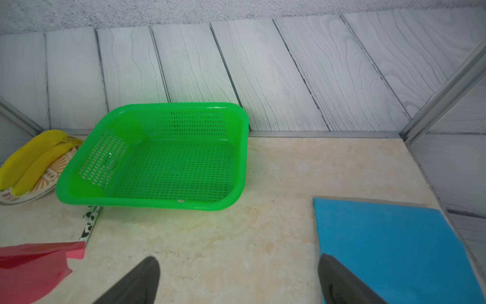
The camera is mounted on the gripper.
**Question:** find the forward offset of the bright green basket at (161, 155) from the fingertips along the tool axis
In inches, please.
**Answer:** 14.2 inches

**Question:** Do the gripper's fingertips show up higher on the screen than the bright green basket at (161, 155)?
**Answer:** No

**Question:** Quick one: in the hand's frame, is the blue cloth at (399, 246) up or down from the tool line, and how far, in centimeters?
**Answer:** Down by 17.2 centimeters

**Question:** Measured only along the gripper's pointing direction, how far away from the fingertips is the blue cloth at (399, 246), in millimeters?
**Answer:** 147 millimeters

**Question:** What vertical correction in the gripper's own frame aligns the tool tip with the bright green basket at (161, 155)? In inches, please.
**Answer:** Down by 4.3 inches

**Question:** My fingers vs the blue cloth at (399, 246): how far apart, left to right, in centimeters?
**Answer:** Right by 28.1 centimeters

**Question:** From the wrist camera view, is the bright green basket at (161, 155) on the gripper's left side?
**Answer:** Yes

